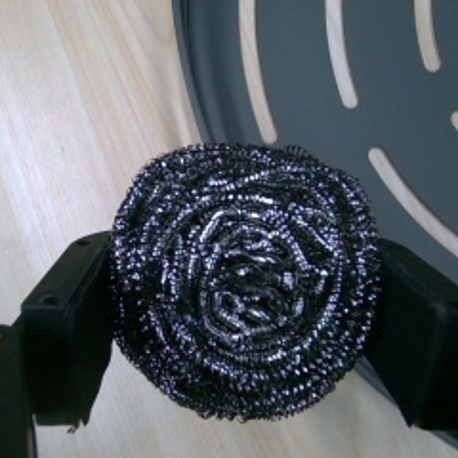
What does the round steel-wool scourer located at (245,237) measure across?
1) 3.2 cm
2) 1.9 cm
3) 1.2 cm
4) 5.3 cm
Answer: 4)
